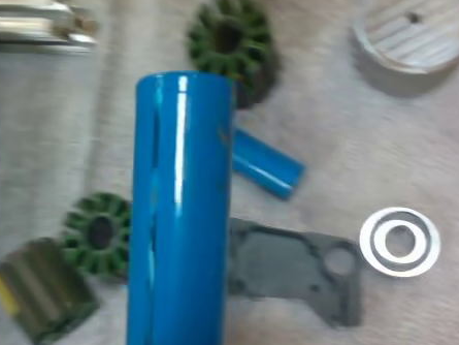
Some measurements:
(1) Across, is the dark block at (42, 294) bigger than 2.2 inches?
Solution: no
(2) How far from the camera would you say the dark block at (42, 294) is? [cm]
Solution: 29 centimeters
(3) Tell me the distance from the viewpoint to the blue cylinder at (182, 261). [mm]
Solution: 82 millimeters
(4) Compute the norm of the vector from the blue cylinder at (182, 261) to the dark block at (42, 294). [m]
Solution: 0.21 meters
